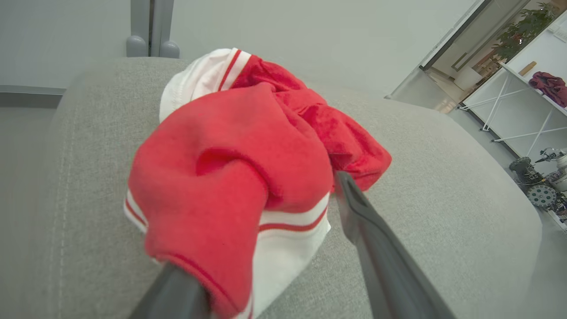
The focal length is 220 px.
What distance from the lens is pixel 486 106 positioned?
3.022m

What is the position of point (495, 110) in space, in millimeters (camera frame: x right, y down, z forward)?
(2989, -676, 2930)

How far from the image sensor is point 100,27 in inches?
17.02

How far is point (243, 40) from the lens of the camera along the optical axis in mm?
578

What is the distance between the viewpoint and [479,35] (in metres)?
3.535

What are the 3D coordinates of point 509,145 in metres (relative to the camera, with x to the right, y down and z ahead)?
(3.112, -0.168, 2.846)

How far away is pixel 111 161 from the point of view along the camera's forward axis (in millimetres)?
178

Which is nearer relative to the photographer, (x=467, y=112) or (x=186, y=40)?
(x=186, y=40)

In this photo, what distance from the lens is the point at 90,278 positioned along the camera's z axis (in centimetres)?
13.3

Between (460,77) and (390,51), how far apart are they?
4.331m

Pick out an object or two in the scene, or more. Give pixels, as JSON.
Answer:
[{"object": "jersey", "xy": [230, 146]}]

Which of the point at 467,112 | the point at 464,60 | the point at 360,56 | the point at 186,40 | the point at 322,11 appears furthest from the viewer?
the point at 464,60

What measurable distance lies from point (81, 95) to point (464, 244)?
515 mm

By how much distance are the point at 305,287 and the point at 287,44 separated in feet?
2.086

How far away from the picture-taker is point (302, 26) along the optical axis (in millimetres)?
606

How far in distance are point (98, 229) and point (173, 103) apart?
0.369 ft

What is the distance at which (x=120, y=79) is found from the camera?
237 millimetres

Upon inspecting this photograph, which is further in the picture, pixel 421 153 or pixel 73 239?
pixel 421 153
